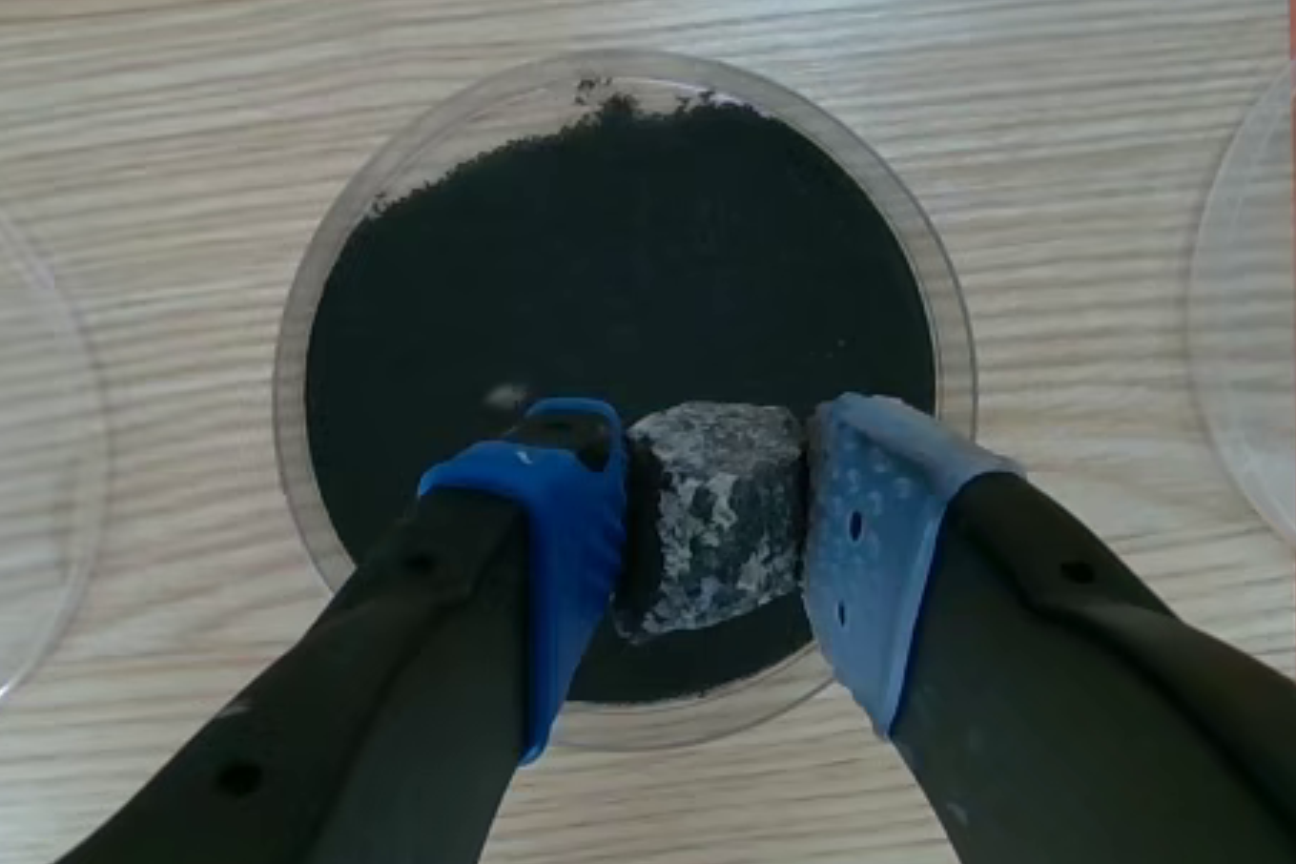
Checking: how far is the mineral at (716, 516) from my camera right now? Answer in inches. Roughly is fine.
5 in.
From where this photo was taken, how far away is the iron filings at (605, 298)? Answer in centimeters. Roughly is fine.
16 cm.
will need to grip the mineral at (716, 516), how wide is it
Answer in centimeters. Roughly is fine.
2 cm.
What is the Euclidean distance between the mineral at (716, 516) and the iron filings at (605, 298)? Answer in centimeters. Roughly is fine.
4 cm.
